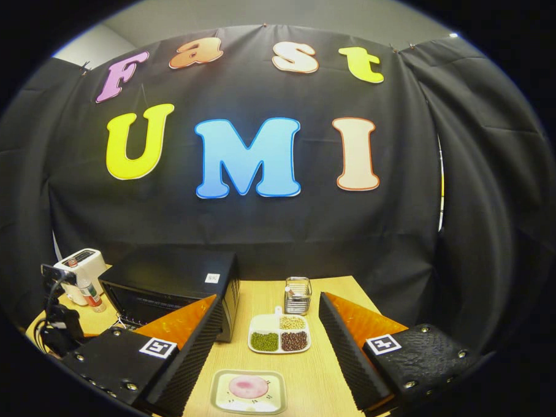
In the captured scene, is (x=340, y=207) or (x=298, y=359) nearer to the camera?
(x=298, y=359)

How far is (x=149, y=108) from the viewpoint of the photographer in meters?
0.520

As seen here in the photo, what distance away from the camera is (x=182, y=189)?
23.48 inches

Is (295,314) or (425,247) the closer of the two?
(295,314)

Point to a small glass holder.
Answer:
[297, 295]

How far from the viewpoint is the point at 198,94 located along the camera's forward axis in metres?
0.535

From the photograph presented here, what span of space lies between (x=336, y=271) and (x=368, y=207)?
11.65 inches

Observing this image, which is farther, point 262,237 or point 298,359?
point 262,237

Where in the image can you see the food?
[248,387]

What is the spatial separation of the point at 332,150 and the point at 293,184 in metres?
0.188

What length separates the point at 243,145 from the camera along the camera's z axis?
0.585 meters

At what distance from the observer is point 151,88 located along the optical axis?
1.655 ft

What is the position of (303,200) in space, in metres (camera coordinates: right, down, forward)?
(0.085, -0.031, 0.636)

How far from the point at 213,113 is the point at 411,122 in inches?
30.02

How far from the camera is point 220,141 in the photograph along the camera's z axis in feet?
1.888

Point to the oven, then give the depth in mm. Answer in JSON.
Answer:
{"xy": [174, 278], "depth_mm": 371}

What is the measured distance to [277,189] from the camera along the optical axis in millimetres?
622

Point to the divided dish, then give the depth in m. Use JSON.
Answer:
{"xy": [256, 326], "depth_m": 0.423}

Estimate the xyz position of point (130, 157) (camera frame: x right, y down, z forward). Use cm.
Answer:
(-53.5, -22.2, 54.7)

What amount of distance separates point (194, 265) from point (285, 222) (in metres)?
0.330

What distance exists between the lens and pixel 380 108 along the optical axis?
0.591 meters
